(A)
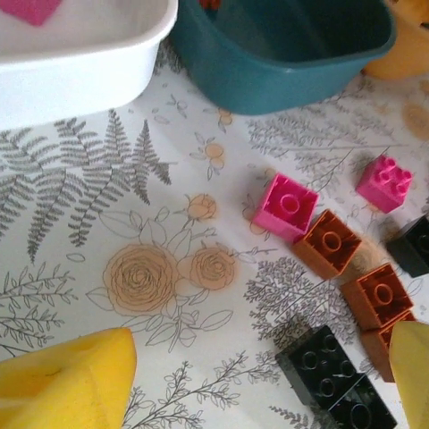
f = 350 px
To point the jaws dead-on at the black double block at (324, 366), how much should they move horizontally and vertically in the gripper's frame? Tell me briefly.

Translate 3.5cm to the right and 8.5cm down.

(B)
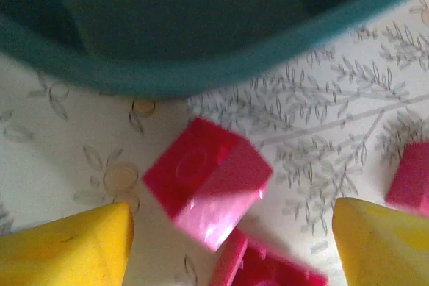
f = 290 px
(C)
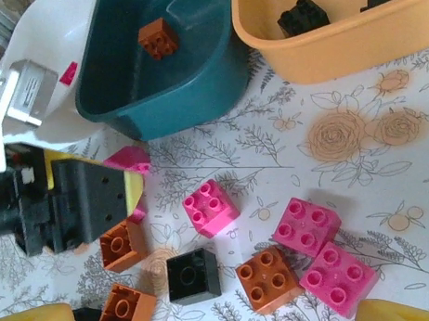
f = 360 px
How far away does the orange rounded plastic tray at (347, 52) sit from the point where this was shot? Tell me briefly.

24.9cm, roughly.

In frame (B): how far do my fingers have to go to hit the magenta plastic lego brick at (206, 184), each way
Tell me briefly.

0.8cm to the left, 1.8cm up and 0.6cm back to get there.

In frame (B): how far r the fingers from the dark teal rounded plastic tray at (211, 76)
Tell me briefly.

Looks like 5.7cm.

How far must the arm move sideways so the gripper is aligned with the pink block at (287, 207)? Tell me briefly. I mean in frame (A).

1.8cm to the right.

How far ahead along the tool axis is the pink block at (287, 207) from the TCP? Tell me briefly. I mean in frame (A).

Looks like 13.7cm.

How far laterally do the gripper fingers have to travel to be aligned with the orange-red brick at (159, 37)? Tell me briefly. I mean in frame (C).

Best guess: 5.2cm to the left.

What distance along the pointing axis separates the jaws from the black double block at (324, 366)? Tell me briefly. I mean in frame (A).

Roughly 6.5cm.

